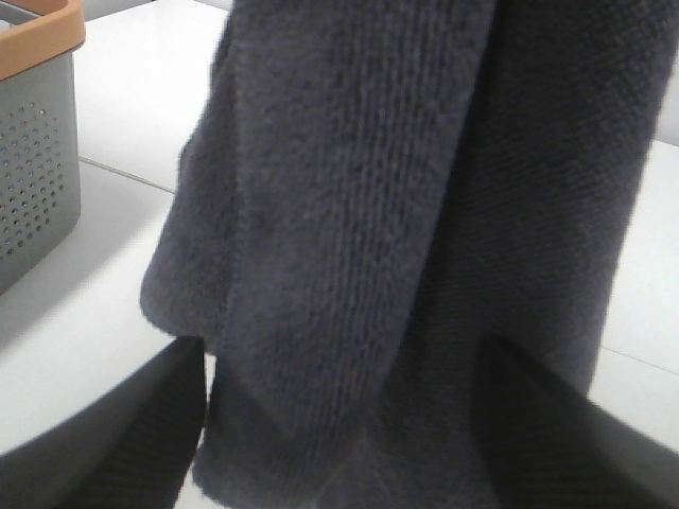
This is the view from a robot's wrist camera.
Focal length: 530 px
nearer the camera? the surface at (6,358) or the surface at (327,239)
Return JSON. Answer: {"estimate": "surface at (327,239)"}
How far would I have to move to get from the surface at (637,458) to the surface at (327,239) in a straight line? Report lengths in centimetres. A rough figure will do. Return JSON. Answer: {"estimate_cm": 6}
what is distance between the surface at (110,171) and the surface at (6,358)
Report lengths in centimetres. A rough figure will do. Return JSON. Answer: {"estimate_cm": 24}
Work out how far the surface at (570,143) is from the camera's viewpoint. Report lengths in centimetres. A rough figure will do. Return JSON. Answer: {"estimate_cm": 10}
